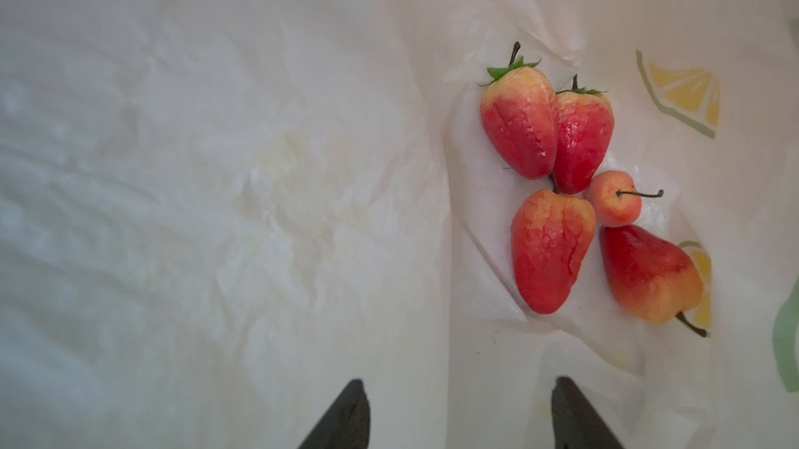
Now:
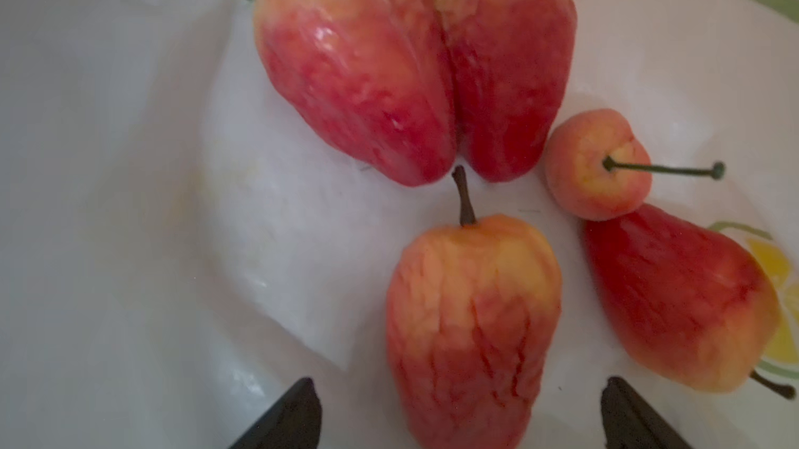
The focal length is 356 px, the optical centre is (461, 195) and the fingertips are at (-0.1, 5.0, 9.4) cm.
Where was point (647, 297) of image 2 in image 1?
[628, 262]
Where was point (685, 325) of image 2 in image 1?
[645, 275]
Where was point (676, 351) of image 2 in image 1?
[639, 288]
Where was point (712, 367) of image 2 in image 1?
[656, 297]
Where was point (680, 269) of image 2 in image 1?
[647, 252]
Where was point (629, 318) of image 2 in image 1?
[619, 275]
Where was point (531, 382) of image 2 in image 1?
[575, 265]
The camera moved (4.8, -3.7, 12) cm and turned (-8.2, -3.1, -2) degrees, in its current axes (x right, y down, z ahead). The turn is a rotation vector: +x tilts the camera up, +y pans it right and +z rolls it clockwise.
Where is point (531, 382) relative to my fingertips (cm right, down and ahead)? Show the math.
Match in image 1: (575, 265)
Lens distortion: small
With the camera's turn undone = (575, 265) rotated by (8.2, 3.1, 2) degrees = (593, 218)
Shift in y = 218 - 382 = -164 px
Pixels from centre = 218 - 195 = 23 px
Depth = (focal length × move down - pixels from centre × move ahead) / shift = (356 × (-3.7) - 23 × 12) / (-164) = (-1317.2 - 276) / (-164) = -1593.2 / (-164) = 9.7 cm
Right of the camera ≈ 1.9 cm
Down from the camera ≈ 4.8 cm
Offset = (right, down, depth) - fingertips = (1.9, 4.8, 9.7) - (-0.1, 5.0, 9.4) = (2.0, -0.2, 0.3) cm
If I closed now, would that point be between the fingertips? maybe
